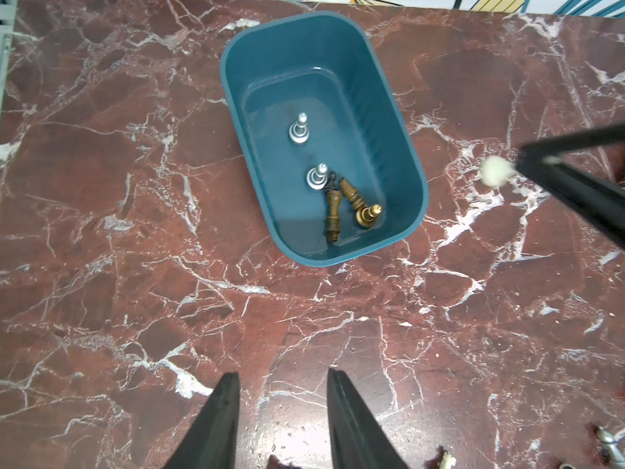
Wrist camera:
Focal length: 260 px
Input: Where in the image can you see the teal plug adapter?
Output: can't see any teal plug adapter
Input: Calculate the end-effector-frame translation, excluding approach, that aligns the gripper with the storage box @ [351, 117]. Measure in centimetres. Positive means right and down.
Output: [8.7, -6.0]
